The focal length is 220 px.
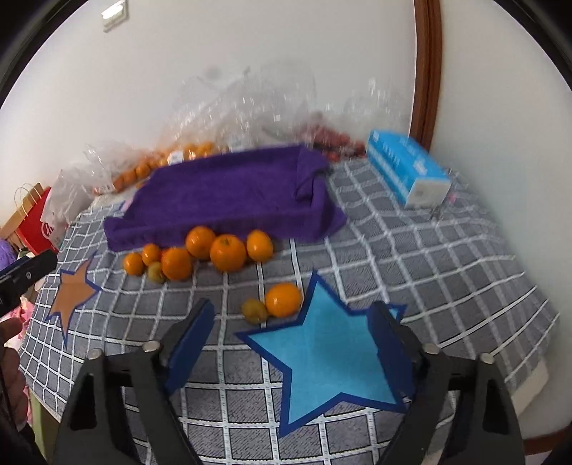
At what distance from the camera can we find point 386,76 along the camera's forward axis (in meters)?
0.413

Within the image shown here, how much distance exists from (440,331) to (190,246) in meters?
0.300

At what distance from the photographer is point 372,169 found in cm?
35.8

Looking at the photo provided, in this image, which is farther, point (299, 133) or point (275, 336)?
point (299, 133)

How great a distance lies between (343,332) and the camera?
0.195m

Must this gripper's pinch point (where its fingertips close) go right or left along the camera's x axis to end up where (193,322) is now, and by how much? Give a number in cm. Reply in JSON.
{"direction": "left", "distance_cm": 4.3}

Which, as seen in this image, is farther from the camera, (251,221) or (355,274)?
(251,221)

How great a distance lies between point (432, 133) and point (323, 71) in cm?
34.3

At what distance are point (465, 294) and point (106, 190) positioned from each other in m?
0.745

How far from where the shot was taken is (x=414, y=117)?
482 millimetres

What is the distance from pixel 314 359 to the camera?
0.180 m

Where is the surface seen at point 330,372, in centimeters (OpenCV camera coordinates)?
(3.5, 11.5, 17.0)

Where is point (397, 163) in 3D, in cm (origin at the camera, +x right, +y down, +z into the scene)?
(16.7, -12.6, 29.9)

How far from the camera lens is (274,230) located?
277 millimetres

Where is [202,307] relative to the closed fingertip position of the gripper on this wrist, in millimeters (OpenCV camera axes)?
(-43, -7, -34)

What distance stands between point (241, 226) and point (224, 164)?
0.206 m

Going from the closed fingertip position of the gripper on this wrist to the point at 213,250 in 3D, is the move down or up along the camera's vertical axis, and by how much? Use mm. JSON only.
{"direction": "up", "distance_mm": 29}

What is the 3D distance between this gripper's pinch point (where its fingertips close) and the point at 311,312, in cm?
9.3

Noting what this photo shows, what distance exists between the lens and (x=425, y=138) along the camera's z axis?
49.5 cm

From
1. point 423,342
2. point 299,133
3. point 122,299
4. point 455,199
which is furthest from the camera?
point 299,133

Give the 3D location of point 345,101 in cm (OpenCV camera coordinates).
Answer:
(13.8, -35.7, 45.6)

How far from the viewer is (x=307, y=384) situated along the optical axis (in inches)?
6.50

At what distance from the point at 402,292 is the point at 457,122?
471 millimetres

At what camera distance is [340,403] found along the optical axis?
0.151m

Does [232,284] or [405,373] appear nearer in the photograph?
[405,373]

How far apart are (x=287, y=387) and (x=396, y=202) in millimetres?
287

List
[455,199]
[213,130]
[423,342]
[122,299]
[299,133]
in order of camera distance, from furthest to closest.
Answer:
[213,130] > [299,133] > [455,199] > [122,299] > [423,342]
